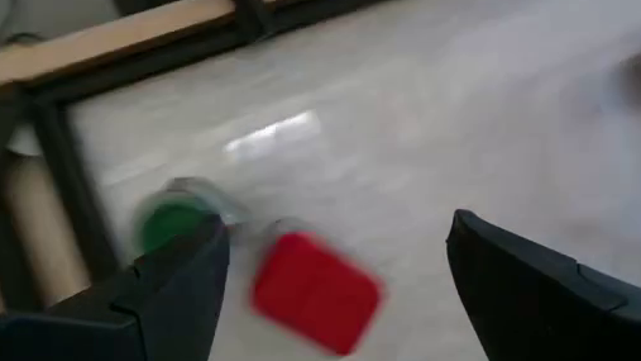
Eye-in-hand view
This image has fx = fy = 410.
To list the green jar at <172, 222> ahead of the red block at <315, 291> when naming things across the image from one edge to the other, which edge, right or left, do you begin at? Return JSON. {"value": "left"}
If the robot grabbed at the view's centre and missed the green jar at <172, 222>, which way should the next attempt move, left or right? Return JSON. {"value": "left"}
